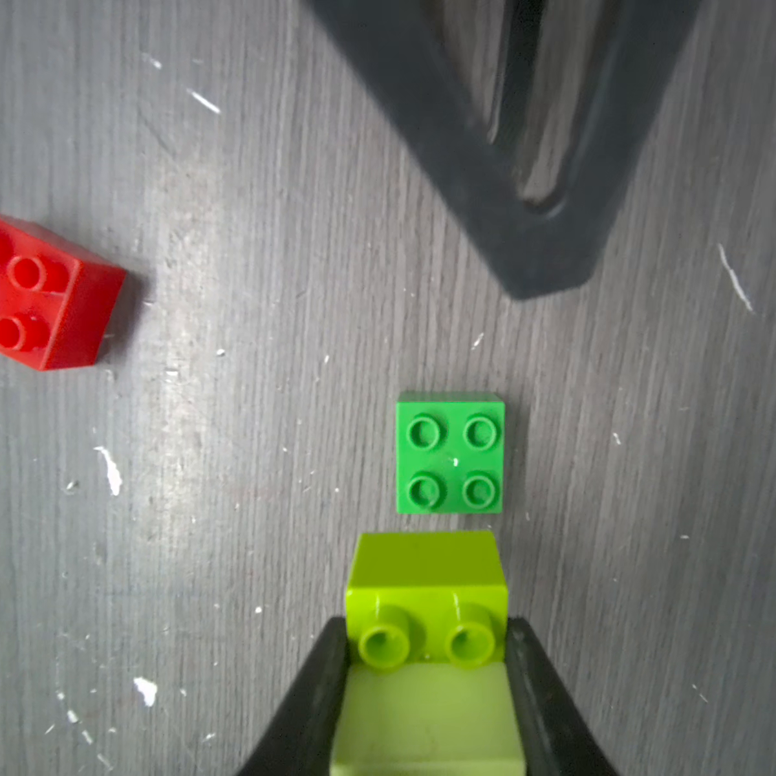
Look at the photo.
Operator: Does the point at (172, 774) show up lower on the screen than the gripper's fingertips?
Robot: Yes.
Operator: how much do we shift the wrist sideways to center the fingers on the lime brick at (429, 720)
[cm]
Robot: Left: 0.3 cm.
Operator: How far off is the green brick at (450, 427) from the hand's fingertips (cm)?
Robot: 5.1 cm.
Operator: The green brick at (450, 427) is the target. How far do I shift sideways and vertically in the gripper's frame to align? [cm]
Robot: Right: 0.1 cm, then up: 2.3 cm.
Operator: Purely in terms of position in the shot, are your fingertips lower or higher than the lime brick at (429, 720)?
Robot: Higher.
